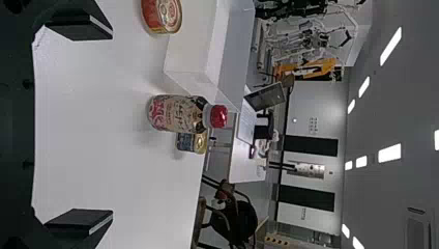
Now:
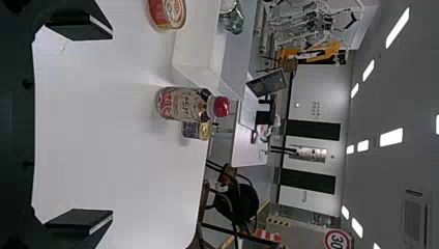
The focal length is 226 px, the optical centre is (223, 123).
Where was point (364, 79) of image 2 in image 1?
[360, 95]
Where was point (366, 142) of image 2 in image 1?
[364, 158]
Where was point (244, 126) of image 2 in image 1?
[242, 140]
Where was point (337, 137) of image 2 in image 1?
[334, 153]
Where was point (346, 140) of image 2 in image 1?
[344, 156]
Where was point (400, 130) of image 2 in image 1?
[398, 145]
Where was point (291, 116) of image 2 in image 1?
[289, 132]
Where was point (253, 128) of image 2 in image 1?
[251, 142]
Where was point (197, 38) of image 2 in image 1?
[193, 44]
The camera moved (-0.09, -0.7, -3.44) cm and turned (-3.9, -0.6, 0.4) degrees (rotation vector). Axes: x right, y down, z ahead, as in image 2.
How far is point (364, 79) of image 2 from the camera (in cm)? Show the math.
Match in image 1: (360, 95)
Lens distortion: small
Without the rotation = (360, 95) rotated by (3.9, 0.6, -0.4) degrees = (365, 78)
Disparity in x = 365 - 364 = 1 px, too small to triangulate
Depth ~ 647.7 cm
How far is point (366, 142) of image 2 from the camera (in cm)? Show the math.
Match in image 1: (364, 158)
Lens distortion: small
Without the rotation = (364, 158) rotated by (3.9, 0.6, -0.4) degrees = (366, 142)
Disparity in x = 366 - 366 = 0 px, too small to triangulate
Depth ~ 589.1 cm
